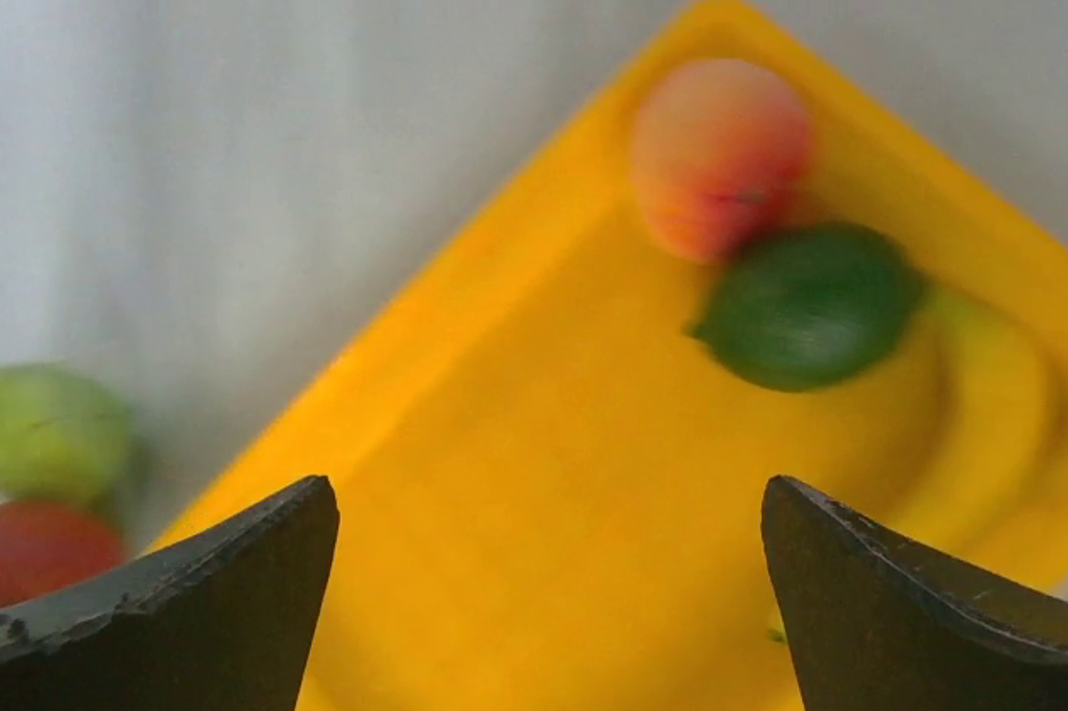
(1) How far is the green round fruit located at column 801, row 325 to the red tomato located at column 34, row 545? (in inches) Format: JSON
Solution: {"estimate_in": 13.7}
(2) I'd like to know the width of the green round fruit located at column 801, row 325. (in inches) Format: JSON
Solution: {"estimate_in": 2.7}
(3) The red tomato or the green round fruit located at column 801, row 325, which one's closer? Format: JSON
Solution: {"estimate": "green round fruit"}
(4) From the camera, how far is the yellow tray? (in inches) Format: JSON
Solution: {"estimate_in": 13.0}
